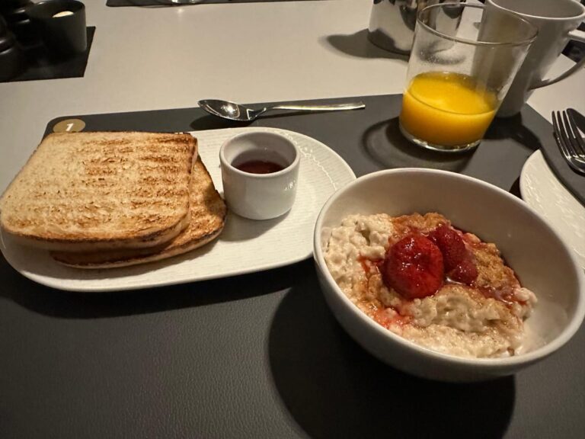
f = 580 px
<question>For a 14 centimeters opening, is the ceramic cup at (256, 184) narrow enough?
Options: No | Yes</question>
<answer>Yes</answer>
